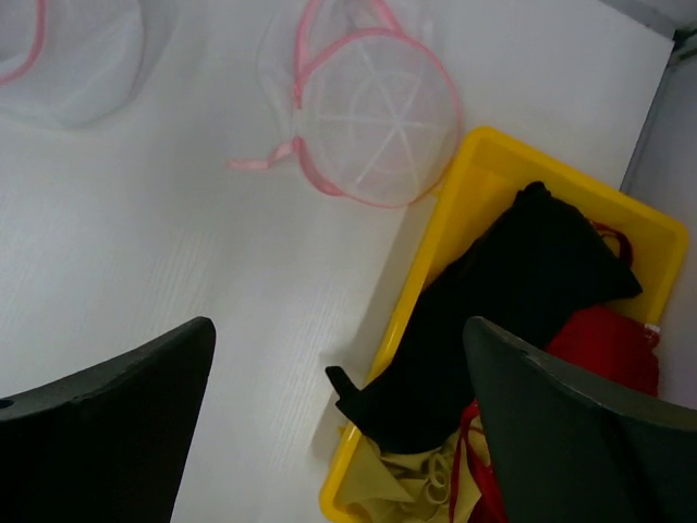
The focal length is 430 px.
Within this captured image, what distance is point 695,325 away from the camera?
0.379m

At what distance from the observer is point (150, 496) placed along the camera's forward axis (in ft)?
0.324

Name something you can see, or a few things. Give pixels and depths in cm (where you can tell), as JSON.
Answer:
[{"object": "bra", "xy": [512, 295], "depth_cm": 39.2}, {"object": "yellow bin", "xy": [436, 263]}]

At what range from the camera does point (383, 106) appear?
14.75 inches

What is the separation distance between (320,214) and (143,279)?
0.176 meters

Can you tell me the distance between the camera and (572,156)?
0.455 metres

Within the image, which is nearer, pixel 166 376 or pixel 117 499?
pixel 117 499

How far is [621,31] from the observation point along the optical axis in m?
0.459

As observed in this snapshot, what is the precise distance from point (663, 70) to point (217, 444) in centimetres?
62.4

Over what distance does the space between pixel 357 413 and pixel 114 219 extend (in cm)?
27.8

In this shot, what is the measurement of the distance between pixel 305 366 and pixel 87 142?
0.288 metres

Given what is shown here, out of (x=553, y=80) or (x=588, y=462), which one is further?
(x=553, y=80)

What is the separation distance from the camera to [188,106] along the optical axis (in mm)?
392

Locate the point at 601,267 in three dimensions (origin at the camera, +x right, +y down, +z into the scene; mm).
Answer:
(246, 2, 411)

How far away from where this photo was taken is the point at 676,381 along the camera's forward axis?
37.7cm

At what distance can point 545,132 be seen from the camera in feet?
1.474

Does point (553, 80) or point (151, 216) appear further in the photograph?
point (553, 80)

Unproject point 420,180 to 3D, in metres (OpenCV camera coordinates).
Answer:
(0.070, -0.082, 0.410)
